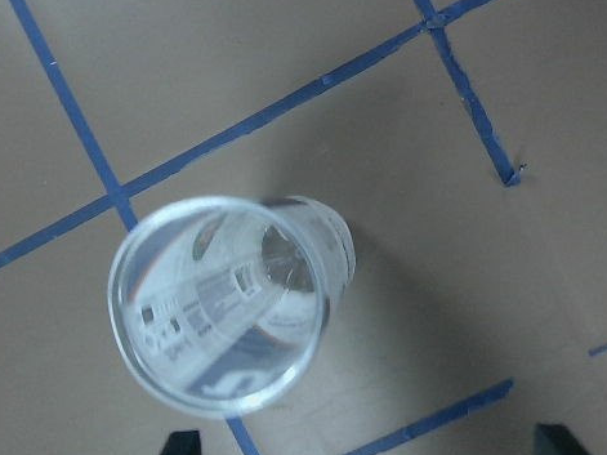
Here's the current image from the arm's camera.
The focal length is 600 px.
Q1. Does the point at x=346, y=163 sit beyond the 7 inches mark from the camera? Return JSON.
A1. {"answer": true}

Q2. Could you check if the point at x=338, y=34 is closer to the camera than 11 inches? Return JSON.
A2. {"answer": false}

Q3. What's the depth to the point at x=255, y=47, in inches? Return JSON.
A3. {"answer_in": 15.8}

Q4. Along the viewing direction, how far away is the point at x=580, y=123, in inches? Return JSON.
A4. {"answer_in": 14.9}

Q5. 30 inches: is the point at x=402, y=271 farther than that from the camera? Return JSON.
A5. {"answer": false}

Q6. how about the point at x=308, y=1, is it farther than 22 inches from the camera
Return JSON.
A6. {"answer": false}

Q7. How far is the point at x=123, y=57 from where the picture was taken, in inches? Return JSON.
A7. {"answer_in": 16.3}

